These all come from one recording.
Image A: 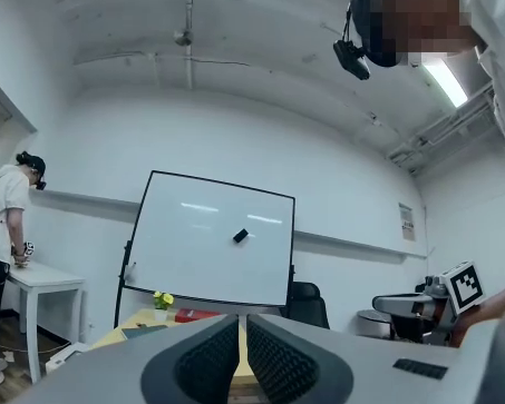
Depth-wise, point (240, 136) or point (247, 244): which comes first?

Point (247, 244).

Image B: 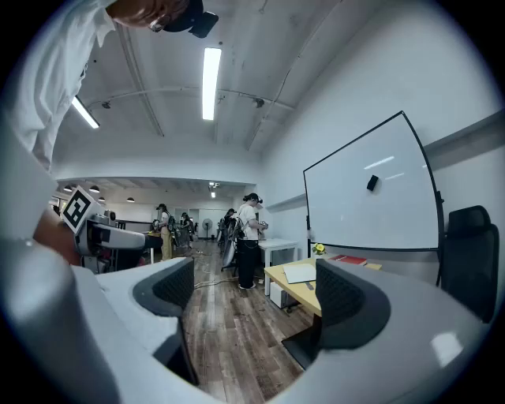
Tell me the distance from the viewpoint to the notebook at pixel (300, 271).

Around 0.71 metres.

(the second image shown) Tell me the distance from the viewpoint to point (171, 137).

Maybe 2.78 metres.

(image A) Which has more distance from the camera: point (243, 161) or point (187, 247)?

Farther: point (243, 161)

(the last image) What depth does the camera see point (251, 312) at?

I'd estimate 1.12 metres.

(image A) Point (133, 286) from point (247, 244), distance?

About 0.88 metres.

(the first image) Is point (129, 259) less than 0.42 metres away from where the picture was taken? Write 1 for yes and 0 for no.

0

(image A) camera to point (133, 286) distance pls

Roughly 0.90 metres.

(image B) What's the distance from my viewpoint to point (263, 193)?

Looks like 3.23 metres.

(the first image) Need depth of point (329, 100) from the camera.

It's 1.95 metres away.

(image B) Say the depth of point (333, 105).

Roughly 1.07 metres.

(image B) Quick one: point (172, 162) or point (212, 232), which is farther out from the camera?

Point (212, 232) sits farther back.

